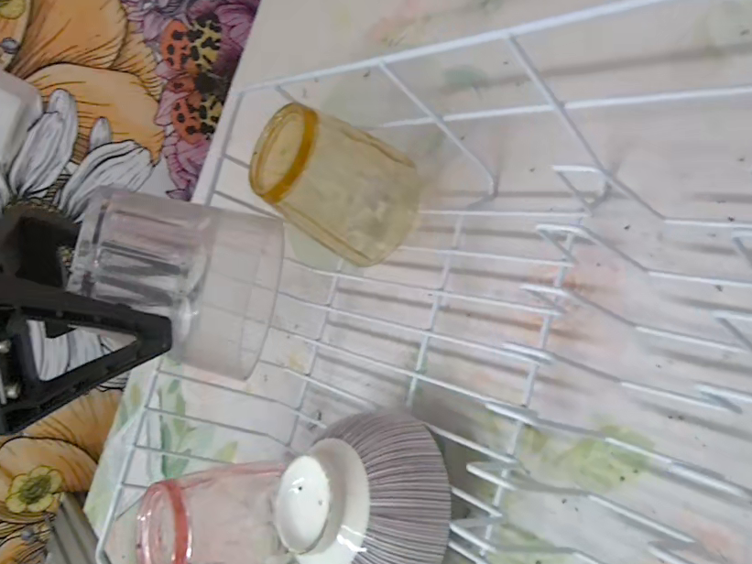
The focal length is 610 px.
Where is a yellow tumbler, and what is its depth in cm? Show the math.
Location: (336, 185)
Opposite edges: (261, 135), (411, 230)
Size in the image = √((411 - 261)² + (230 - 135)²) = 178 px
Physical size ≈ 11.4 cm
Distance from the camera = focal length × physical size / size in the image = 610 × 11.4 / 178 = 39.1 cm
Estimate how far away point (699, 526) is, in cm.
27.2
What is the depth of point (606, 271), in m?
0.34
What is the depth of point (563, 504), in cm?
31.9
